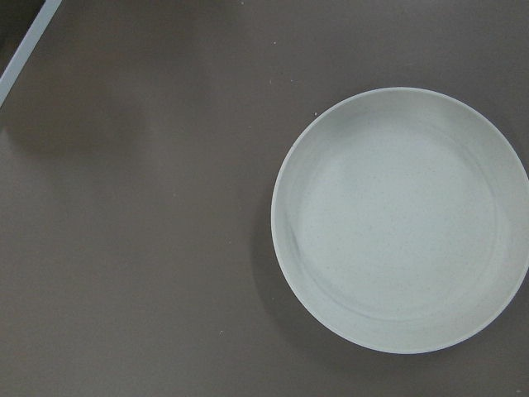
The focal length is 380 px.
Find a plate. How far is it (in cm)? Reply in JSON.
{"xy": [401, 198], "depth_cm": 31.5}
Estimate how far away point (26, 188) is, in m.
0.32
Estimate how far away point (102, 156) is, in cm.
32.4
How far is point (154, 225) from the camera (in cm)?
31.9
